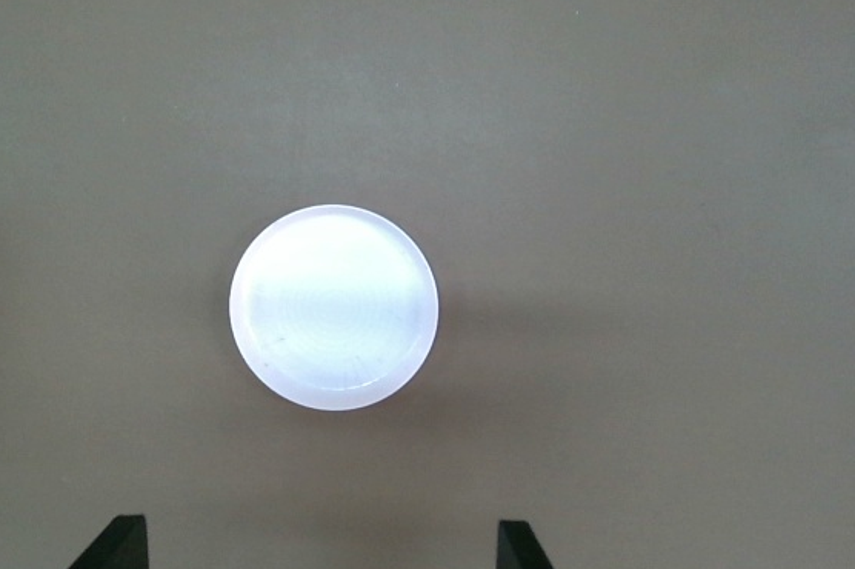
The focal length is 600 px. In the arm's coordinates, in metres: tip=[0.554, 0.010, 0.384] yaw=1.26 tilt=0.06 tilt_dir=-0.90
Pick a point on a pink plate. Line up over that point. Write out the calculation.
Pink plate: pixel (334, 308)
Going straight down, the gripper lands at: (364, 313)
Offset right in the image ≈ -0.027 m
Offset up in the image ≈ 0.005 m
Image right, in the arm's axes = (cos(yaw), sin(yaw)) = (cos(1.26), sin(1.26)) = (0.306, 0.952)
Image up, in the arm's axes = (-sin(yaw), cos(yaw)) = (-0.952, 0.306)
Move = offset right · image right + offset up · image up = -0.027 · (0.306, 0.952) + 0.005 · (-0.952, 0.306) = (-0.013, -0.024) m
New position = tip + move = (0.554, 0.010) + (-0.013, -0.024) = (0.541, -0.014) m
Length of the move = √((-0.013)² + (-0.024)²) = 0.027 m
Lined up before moving (within 0.02 m)? 0.027 ≥ 0.02, so no
